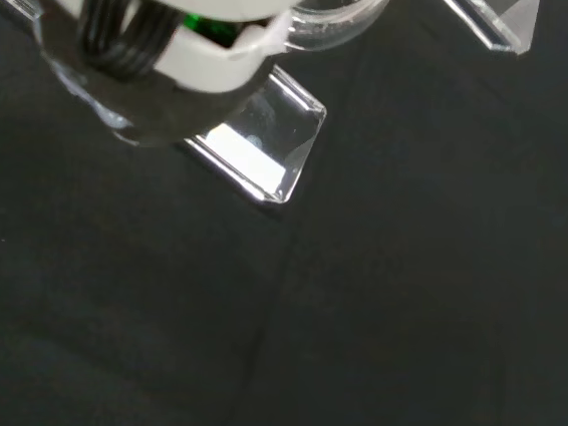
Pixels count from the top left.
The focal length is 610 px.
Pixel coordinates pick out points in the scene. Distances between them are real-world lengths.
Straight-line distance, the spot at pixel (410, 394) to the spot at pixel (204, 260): 17.8 cm.
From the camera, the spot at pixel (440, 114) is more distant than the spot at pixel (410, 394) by 11.9 cm.
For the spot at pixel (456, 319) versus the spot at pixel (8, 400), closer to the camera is the spot at pixel (8, 400).
